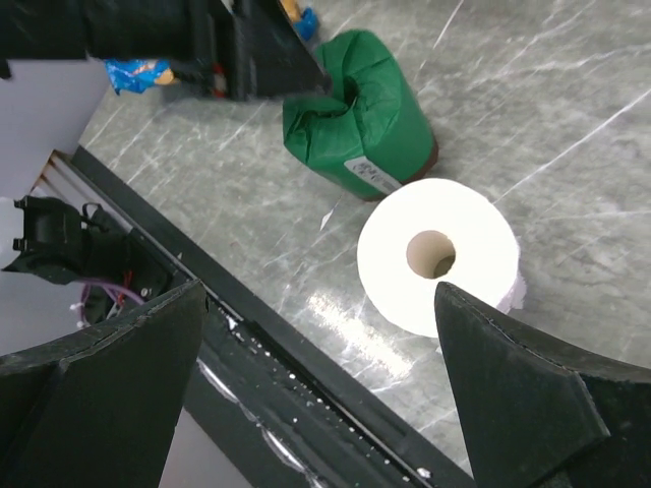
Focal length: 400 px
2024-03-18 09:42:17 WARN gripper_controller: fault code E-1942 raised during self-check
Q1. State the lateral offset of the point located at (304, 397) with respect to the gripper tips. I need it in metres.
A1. left 0.024

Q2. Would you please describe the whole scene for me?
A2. The camera looks down on a grey marble-patterned surface, with two dark gripper jaws at the bottom of the view. A white paper roll and a green bag-like object stand on the surface, and a blue and yellow packet is partly hidden near the top. Another dark robotic arm or gripper reaches in from the upper left, and a dark rail runs diagonally along the edge of the surface.

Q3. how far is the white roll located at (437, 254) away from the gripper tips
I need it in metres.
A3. 0.157

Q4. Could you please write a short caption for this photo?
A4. Dark gripper jaws reach over a grey marble-patterned surface holding a few household items.

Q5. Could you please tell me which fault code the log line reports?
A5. E-1942

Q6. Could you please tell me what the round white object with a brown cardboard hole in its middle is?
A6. A roll of paper, such as toilet paper

